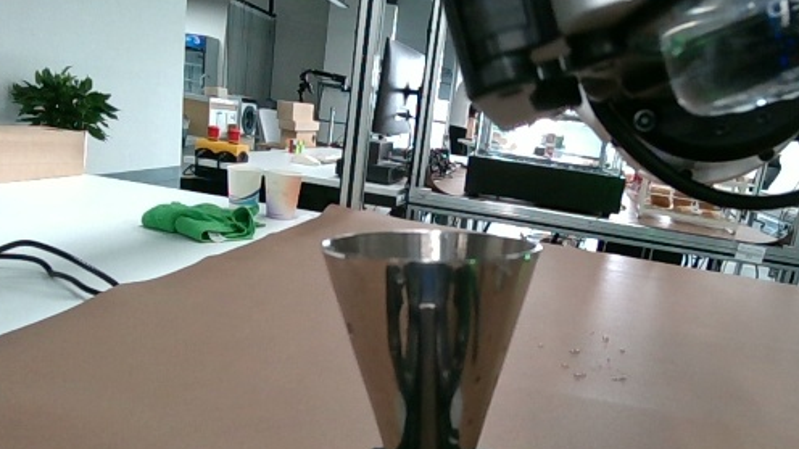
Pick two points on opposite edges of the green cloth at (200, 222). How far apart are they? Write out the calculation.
True size ≈ 16.4 cm
Edge pixels: (142, 222), (253, 222)
Size in pixels = 253 − 142 = 111 px
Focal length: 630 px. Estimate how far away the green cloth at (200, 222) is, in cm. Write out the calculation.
Distance = focal length × true size ÷ size in pixels = 630 × 16.4 ÷ 111 = 93.1 cm
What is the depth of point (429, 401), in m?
0.12
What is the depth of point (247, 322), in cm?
60.5
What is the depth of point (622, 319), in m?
0.81
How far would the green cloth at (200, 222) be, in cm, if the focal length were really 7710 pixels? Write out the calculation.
Distance = focal length × true size ÷ size in pixels = 7710 × 16.4 ÷ 111 = 1139.1 cm
